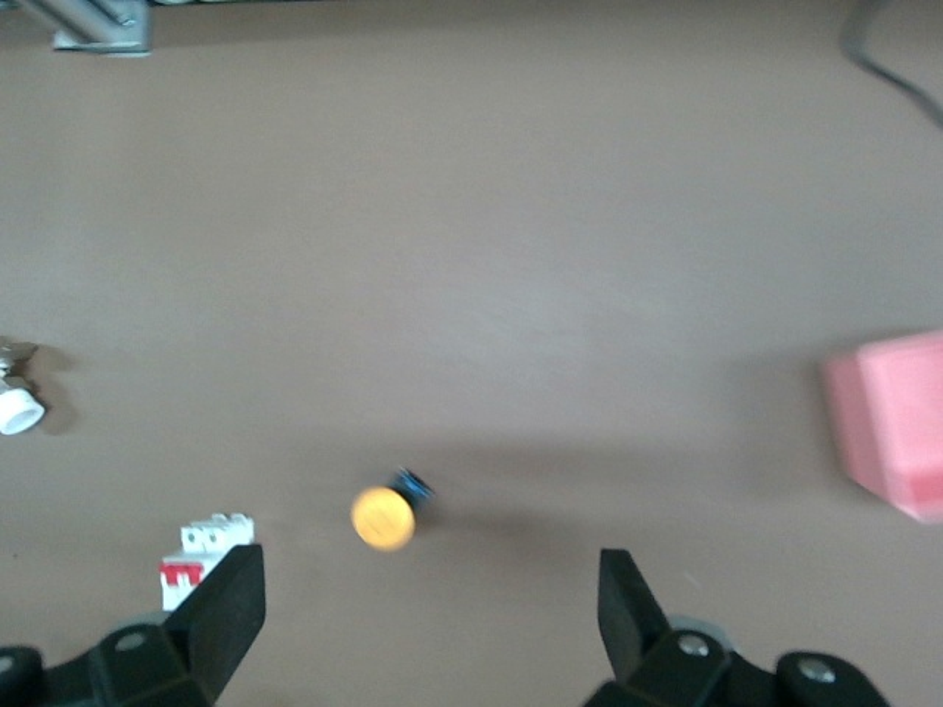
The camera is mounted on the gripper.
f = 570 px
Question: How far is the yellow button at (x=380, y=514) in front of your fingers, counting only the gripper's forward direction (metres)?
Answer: 0.209 m.

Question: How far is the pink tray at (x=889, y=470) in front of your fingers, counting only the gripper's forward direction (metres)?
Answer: 0.195 m.

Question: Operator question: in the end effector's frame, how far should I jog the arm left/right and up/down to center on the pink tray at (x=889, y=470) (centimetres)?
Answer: Right: 28.0 cm; down: 3.8 cm.

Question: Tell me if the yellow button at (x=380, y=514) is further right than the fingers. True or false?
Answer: False.

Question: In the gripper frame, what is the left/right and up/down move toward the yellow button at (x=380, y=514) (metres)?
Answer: Left: 0.050 m; down: 0.071 m.

